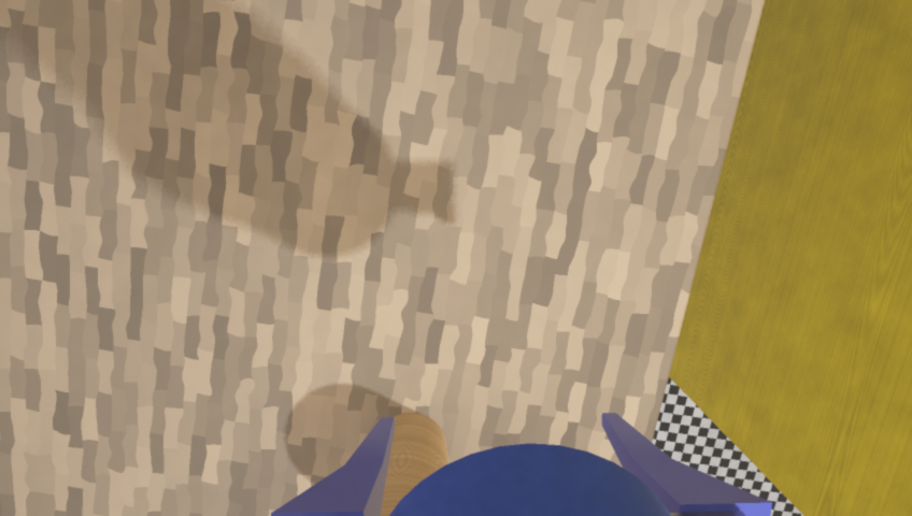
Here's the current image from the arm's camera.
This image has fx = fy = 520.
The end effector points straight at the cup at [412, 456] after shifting 36 millimeters left and 82 millimeters down.
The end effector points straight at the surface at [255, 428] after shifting 144 millimeters left and 97 millimeters down.
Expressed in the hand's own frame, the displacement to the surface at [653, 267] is 111 millimeters right, 11 millimeters up and 167 millimeters forward.
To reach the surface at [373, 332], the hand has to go left.
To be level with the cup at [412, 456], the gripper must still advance 110 millimeters.
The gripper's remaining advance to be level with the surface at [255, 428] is 167 millimeters.
